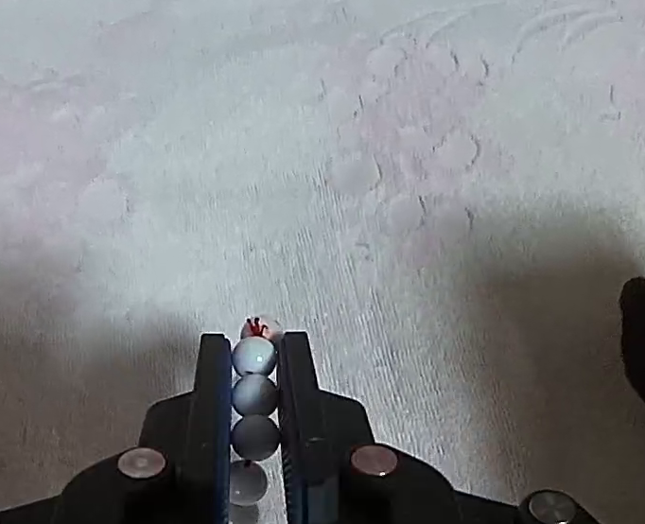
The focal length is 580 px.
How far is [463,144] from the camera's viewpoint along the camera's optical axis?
0.816 feet

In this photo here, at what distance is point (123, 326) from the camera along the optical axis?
0.613 feet

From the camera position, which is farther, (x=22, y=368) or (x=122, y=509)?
(x=22, y=368)

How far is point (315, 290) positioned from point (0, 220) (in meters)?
0.13

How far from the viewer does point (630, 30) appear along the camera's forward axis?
33.6cm

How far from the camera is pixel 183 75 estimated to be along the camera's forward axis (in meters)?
0.26

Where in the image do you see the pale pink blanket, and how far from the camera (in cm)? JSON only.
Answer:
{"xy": [246, 82], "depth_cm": 26.1}

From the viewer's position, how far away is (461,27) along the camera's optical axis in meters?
0.30

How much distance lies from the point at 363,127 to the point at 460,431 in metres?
0.14

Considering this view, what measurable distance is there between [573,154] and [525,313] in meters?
0.10

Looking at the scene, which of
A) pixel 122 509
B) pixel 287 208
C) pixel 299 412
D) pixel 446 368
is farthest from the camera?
pixel 287 208

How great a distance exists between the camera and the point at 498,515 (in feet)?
0.24

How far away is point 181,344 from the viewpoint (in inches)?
7.34

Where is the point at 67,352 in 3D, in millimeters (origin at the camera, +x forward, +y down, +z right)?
(179, 32, -84)

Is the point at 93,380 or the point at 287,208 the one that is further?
the point at 287,208

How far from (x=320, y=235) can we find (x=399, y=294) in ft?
0.12

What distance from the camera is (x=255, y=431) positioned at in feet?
0.36

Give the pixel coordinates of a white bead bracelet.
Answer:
(255, 396)

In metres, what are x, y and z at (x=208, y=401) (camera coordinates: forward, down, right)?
(0.090, 0.023, -0.018)
